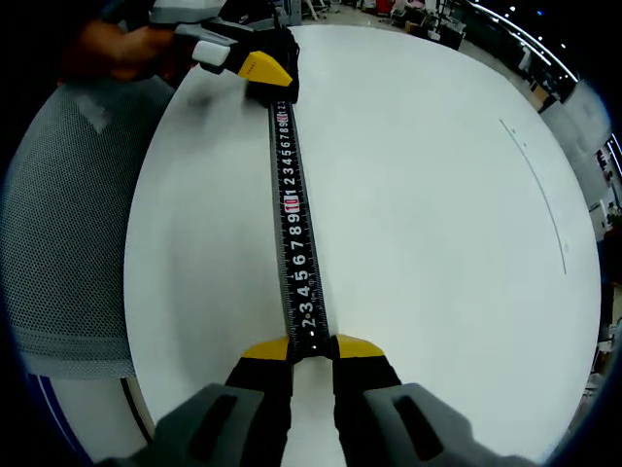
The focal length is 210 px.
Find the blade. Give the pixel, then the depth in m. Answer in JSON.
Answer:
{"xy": [293, 215], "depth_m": 0.140}

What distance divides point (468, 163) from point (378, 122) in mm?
116

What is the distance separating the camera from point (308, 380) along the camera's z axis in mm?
119

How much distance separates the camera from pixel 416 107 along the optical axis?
199 mm

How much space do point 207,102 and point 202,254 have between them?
21.6cm

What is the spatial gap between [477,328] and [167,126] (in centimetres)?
42.2

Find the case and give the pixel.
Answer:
(288, 56)

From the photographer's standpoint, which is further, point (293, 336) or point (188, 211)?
point (188, 211)

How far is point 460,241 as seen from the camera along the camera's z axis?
0.485 feet

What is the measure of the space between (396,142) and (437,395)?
0.776 ft

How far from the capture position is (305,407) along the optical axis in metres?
0.11

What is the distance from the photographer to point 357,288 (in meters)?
0.14

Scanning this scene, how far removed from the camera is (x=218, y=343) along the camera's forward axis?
125 mm

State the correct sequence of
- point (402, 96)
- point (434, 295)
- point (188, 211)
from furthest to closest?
point (402, 96) → point (188, 211) → point (434, 295)

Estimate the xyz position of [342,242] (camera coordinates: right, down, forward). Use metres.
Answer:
(0.020, 0.002, 0.148)

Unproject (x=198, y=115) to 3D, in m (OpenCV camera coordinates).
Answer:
(-0.149, -0.161, 0.197)

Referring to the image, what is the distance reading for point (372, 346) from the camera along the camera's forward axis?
0.09 metres

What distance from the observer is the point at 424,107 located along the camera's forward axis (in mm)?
201
